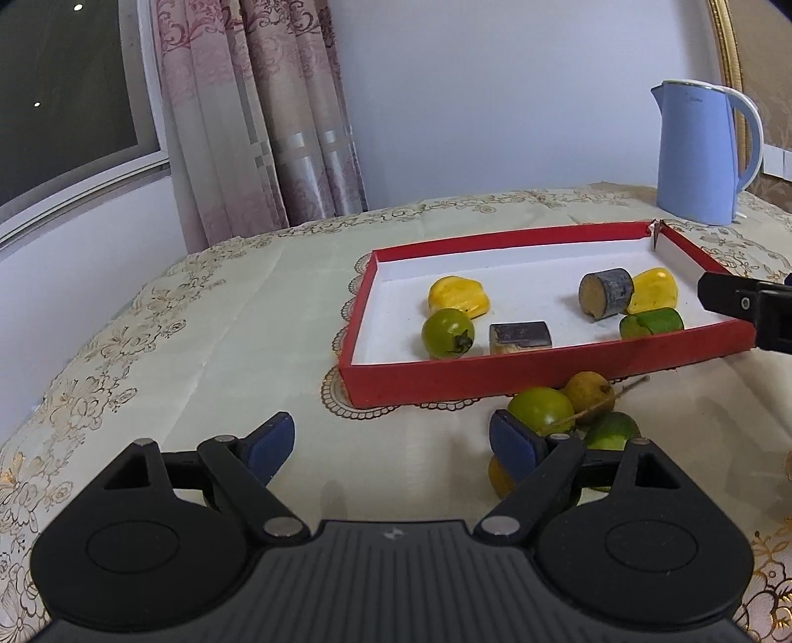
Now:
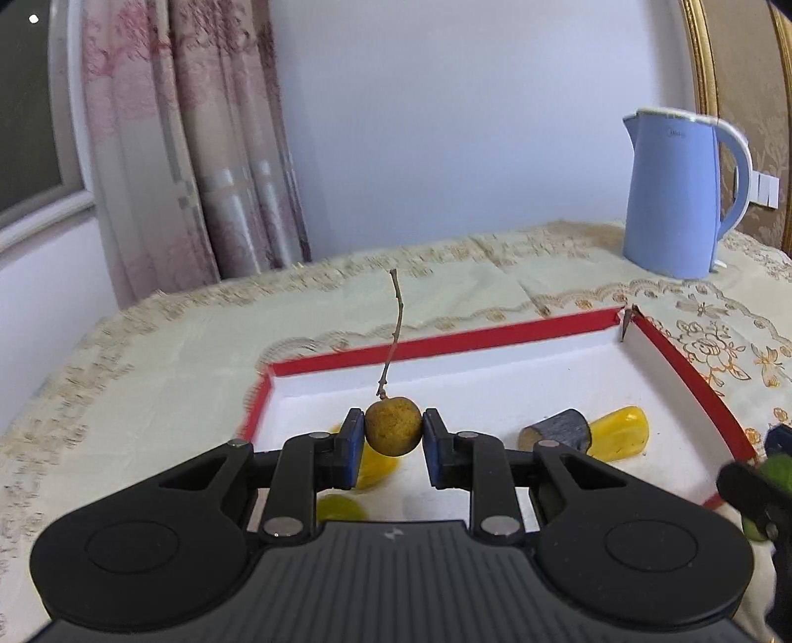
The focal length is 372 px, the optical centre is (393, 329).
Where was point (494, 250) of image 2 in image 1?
[546, 198]
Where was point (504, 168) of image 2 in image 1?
[551, 141]
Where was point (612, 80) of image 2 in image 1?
[646, 62]
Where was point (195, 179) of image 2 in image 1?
[270, 141]
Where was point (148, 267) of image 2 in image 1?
[224, 217]
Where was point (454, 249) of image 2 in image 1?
[511, 196]
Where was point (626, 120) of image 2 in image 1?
[654, 89]
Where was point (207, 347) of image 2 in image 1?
[301, 260]
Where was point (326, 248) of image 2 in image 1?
hidden
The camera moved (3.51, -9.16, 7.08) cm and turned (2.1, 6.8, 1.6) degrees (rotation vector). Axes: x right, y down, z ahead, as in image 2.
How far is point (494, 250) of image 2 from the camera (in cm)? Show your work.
Same point in image 1: (546, 198)
Lens distortion: too large to triangulate
Depth ≈ 52.6 cm
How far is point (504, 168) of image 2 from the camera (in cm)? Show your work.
Same point in image 1: (551, 141)
Lens distortion: too large to triangulate
Depth ≈ 98.0 cm
